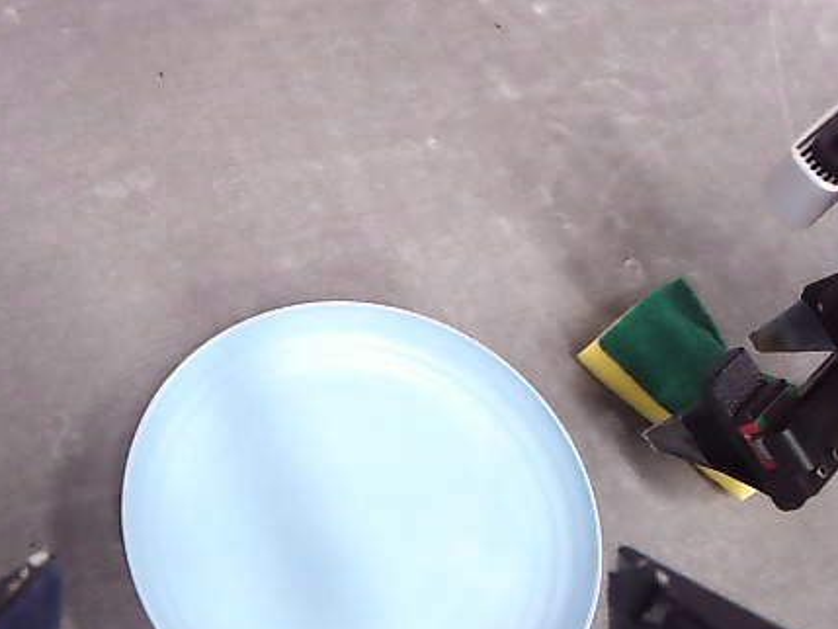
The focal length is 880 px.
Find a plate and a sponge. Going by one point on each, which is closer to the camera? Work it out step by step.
Plate: pixel (362, 528), depth ≈ 38.6 cm
Sponge: pixel (657, 354), depth ≈ 43.8 cm
Compare the depths: 38.6 < 43.8
Closer to the camera: plate
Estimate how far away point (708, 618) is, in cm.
8.5
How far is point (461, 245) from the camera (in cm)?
48.8
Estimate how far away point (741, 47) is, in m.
0.635
